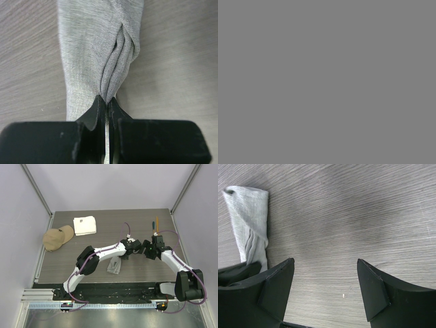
the napkin seen at x=250, y=222 distance from viewpoint - 8.2 inches
point x=290, y=221 distance from viewpoint - 8.3 inches
point x=325, y=217 distance from viewpoint - 7.2 inches
